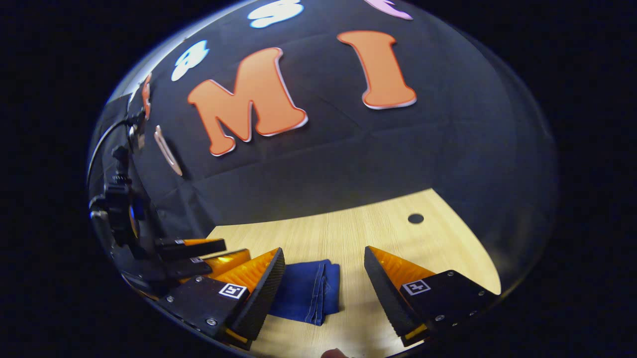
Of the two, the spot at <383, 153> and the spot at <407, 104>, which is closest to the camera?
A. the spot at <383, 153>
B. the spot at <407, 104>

B

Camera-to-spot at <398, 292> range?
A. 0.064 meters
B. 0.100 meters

A

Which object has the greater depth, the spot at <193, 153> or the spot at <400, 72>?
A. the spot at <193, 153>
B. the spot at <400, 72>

A

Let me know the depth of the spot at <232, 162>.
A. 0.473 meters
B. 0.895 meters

A

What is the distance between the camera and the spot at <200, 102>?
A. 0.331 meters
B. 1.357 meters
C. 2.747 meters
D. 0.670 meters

A

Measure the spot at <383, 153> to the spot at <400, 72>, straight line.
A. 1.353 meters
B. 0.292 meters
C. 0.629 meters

B

